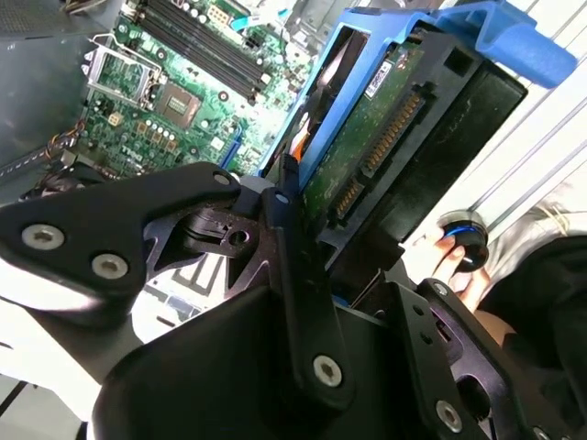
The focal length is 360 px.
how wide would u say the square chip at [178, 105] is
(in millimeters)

41 mm, roughly.

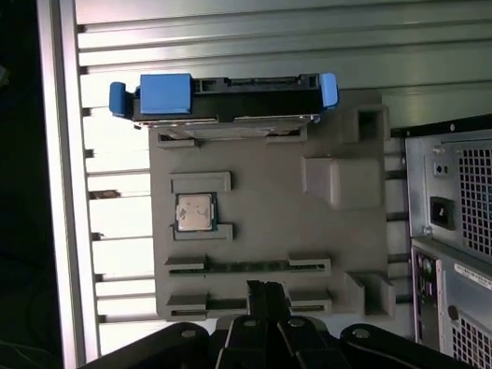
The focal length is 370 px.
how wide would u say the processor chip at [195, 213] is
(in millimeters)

33 mm, roughly.

